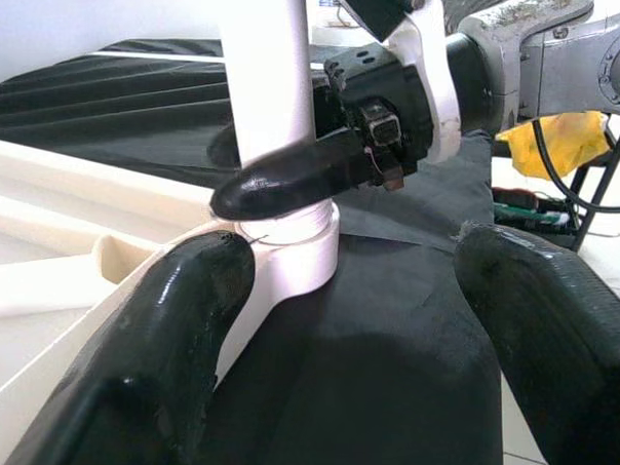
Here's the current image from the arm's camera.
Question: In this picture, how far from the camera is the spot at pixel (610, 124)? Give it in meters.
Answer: 0.837 m.

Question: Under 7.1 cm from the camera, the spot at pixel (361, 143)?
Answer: No.

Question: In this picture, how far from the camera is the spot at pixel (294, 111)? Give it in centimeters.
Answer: 17.1 cm.

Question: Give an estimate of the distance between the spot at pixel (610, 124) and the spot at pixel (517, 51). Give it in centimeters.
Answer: 86.3 cm.

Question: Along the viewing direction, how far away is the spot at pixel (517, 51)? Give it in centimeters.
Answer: 17.1 cm.

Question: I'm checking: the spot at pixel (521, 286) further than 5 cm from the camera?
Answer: Yes.

